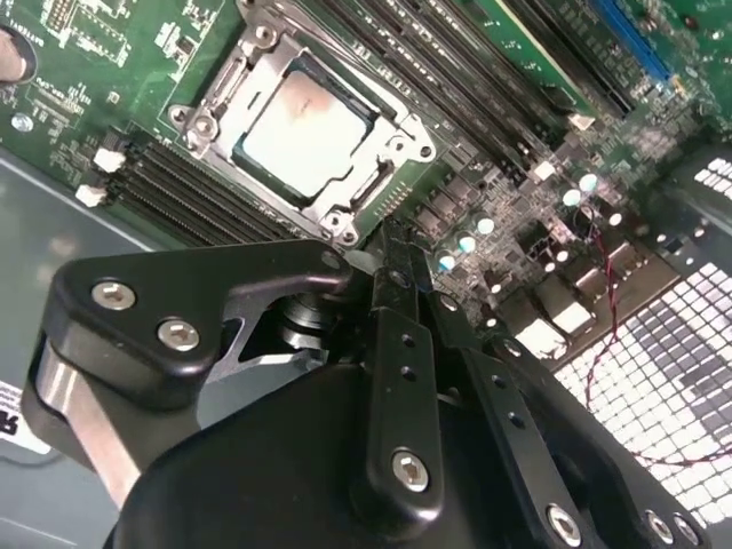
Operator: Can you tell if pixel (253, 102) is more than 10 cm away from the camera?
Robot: yes
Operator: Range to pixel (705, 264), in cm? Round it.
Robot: The depth is 19 cm.
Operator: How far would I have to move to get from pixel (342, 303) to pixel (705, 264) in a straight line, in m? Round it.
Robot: roughly 0.17 m
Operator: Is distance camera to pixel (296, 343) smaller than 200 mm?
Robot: yes
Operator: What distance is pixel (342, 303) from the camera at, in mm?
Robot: About 110 mm.
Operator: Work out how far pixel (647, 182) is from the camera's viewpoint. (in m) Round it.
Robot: I'd say 0.21 m.
